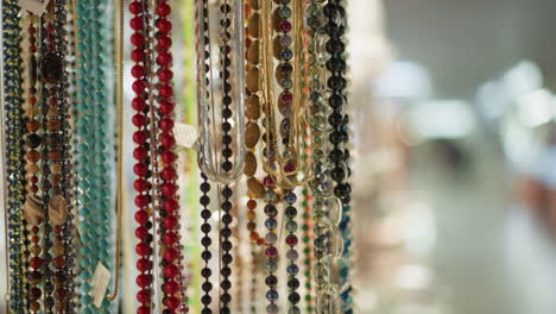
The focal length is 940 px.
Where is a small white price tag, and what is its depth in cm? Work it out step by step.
Location: (100, 284)
Edge pixels: (98, 307), (101, 263)
Span in the image = √((101 − 98)² + (307 − 263)²) = 44 px
Real span ≈ 2.6 cm
Depth = focal length × real span ÷ span in the image = 940 × 2.6 ÷ 44 = 55.5 cm
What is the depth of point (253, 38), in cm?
52.0
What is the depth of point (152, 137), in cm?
52.9
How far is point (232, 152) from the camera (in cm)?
51.4
